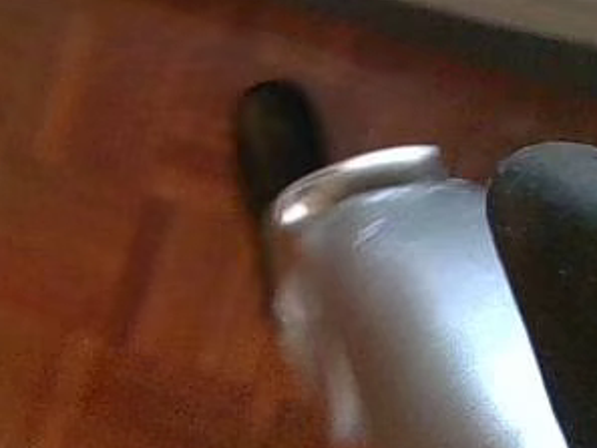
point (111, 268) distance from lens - 26.6 in
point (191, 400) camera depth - 27.4 in
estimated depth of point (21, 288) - 26.6 in
